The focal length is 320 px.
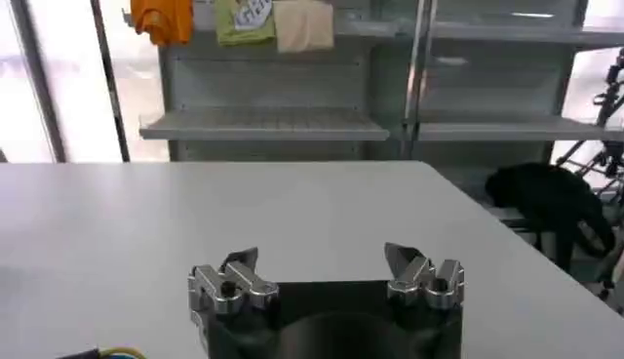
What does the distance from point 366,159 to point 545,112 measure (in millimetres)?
967

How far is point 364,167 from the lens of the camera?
656 mm

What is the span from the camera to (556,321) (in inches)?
11.24

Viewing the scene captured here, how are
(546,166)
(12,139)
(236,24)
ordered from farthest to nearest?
1. (12,139)
2. (546,166)
3. (236,24)

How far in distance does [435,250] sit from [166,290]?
29.9 centimetres

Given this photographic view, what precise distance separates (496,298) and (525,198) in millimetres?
1172

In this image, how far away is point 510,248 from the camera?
0.393m

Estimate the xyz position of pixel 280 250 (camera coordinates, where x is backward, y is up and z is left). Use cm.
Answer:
(-37.8, -7.5, 4.1)

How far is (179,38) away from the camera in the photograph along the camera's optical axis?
3.345 feet

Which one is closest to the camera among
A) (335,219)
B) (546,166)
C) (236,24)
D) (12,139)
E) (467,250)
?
(467,250)

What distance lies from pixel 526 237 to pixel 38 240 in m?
1.486

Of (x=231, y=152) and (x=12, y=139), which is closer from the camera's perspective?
(x=231, y=152)

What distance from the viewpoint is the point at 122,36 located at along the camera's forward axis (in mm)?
1542

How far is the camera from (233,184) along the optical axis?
549 mm

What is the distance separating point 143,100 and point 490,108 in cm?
176.8

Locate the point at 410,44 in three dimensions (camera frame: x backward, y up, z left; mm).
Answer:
(-1025, 450, -304)

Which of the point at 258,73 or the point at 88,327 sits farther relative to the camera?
the point at 258,73

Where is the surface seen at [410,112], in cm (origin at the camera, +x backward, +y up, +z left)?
(-108.9, 24.6, -32.1)

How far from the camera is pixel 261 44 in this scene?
1.058 meters

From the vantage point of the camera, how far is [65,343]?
0.814ft

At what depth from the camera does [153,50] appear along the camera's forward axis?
1.561 metres

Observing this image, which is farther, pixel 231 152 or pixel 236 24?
pixel 231 152

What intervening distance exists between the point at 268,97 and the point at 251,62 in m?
0.165
